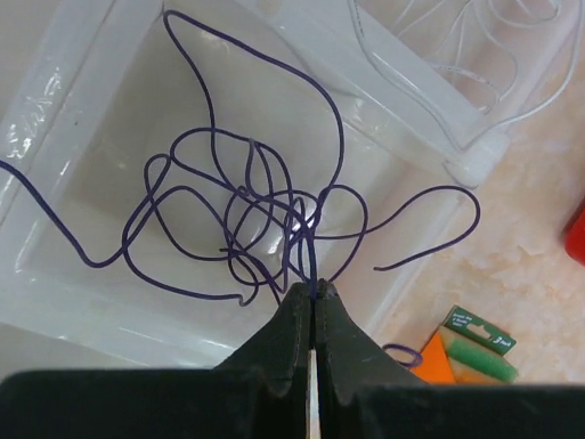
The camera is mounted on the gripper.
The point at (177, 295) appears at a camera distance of 24cm.
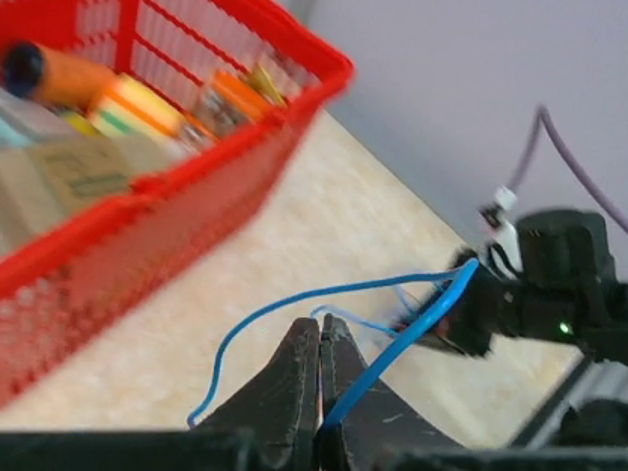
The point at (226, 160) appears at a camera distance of 48cm.
